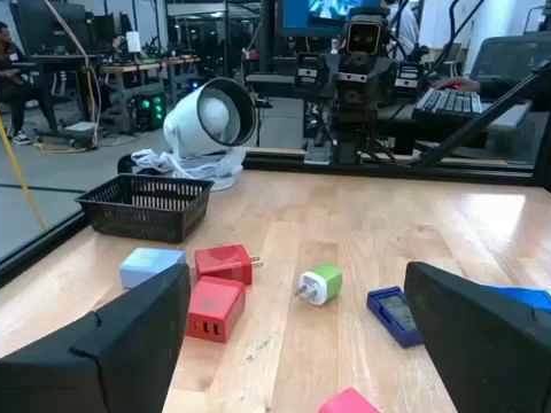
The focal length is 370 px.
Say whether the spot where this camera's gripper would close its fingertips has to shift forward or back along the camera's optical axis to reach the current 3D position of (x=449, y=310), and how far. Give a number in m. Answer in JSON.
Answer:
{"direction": "back", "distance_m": 0.023}

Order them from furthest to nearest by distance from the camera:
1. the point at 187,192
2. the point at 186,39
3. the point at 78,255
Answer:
the point at 186,39 → the point at 187,192 → the point at 78,255

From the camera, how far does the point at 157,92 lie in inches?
198.64

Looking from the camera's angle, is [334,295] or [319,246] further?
[319,246]

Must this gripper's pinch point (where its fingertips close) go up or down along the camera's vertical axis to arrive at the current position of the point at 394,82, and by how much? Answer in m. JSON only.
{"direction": "up", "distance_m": 0.200}

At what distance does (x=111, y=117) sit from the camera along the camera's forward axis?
15.562ft

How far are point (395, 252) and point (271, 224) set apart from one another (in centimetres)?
17.0

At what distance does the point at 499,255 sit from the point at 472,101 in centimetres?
68.4

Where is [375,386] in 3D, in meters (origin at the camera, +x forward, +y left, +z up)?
(0.276, -0.074, -0.134)

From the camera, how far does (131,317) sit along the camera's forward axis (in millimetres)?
71

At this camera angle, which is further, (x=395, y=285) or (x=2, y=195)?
(x=2, y=195)

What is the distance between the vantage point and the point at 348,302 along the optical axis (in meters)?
0.369

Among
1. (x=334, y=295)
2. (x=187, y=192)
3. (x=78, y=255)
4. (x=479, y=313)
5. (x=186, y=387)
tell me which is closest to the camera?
(x=479, y=313)

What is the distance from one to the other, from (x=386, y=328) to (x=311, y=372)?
0.287 feet

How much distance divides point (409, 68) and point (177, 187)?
0.378 meters

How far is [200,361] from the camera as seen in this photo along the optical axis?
29.4 cm

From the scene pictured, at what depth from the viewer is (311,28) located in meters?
1.149

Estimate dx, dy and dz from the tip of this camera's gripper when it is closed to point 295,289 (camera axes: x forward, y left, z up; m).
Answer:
(0.277, -0.014, -0.066)

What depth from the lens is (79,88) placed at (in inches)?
172.11

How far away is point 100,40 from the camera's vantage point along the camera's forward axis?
4.494m

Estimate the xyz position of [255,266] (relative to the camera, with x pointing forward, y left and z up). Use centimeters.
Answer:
(42.8, 2.4, -6.9)

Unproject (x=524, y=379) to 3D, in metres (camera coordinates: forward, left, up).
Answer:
(0.066, -0.044, -0.031)

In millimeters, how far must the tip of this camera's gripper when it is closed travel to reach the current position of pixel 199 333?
236

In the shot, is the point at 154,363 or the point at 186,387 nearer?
the point at 154,363

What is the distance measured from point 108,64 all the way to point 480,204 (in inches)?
185.23

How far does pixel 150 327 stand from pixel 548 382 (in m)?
0.073

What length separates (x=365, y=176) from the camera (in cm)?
72.7
